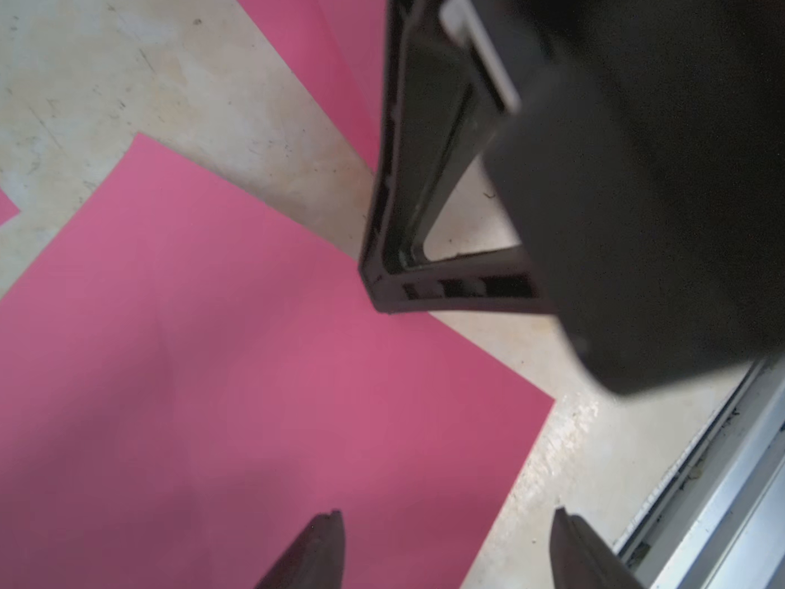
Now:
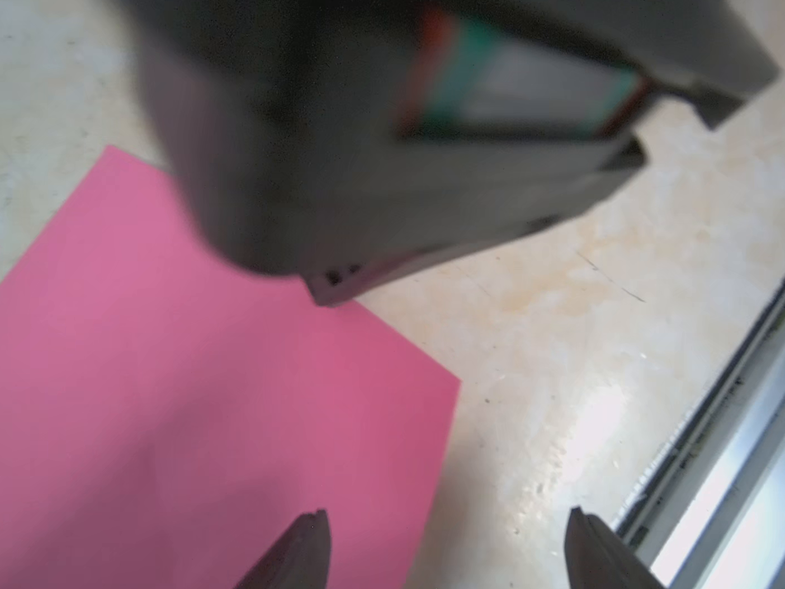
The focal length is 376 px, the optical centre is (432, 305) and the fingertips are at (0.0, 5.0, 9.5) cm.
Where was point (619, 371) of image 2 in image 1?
[635, 395]
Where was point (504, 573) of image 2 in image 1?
[521, 580]
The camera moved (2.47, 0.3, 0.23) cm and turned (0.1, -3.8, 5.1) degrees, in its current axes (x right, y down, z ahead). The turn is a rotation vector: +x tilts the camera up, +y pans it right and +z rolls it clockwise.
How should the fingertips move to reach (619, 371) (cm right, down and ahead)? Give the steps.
In image 1: (635, 395)
Lens distortion: small
Corrected for the turn = (635, 395) rotated by (-0.1, 3.8, -5.1) degrees = (676, 379)
Shift in x = 676 - 619 = 57 px
Pixels from centre = 676 - 432 = 244 px
Depth = (focal length * move right - pixels from centre * move ahead) / shift = (376 * 2.47 - 244 * 0.23) / 57 = (928.72 - 56.12) / 57 = 872.6 / 57 = 15.3 cm
Right of the camera: about 7.6 cm
Down from the camera: about 2.5 cm
Offset = (right, down, depth) - fingertips = (7.6, 2.5, 15.3) - (0.0, 5.0, 9.5) = (7.6, -2.5, 5.8) cm
If I closed now, would that point be between the fingertips? no
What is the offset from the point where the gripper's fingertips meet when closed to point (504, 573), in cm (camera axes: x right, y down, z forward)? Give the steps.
In image 1: (521, 580)
Lens distortion: small
Corrected for the turn = (521, 580) rotated by (-0.1, 3.8, -5.1) degrees = (573, 576)
Shift in x = 573 - 504 = 69 px
Pixels from centre = 573 - 432 = 141 px
Depth = (focal length * move right - pixels from centre * move ahead) / shift = (376 * 2.47 - 141 * 0.23) / 69 = (928.72 - 32.43) / 69 = 896.29 / 69 = 13.0 cm
Right of the camera: about 2.5 cm
Down from the camera: about 8.7 cm
Offset = (right, down, depth) - fingertips = (2.5, 8.7, 13.0) - (0.0, 5.0, 9.5) = (2.5, 3.7, 3.5) cm
If I closed now, would that point be between the fingertips? no
